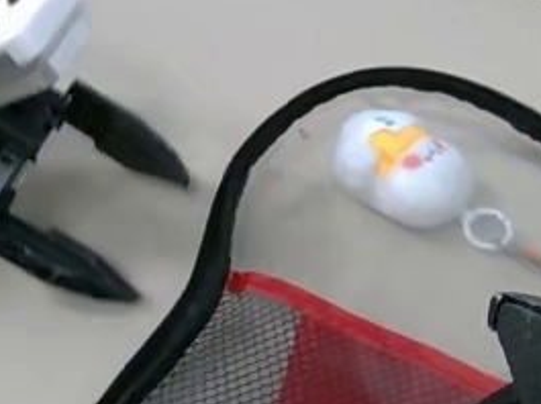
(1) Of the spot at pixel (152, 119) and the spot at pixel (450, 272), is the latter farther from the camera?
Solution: No.
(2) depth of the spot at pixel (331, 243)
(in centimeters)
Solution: 37.6 cm.
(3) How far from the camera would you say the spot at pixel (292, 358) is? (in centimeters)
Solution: 31.5 cm.
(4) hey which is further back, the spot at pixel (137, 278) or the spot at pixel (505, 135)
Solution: The spot at pixel (505, 135).
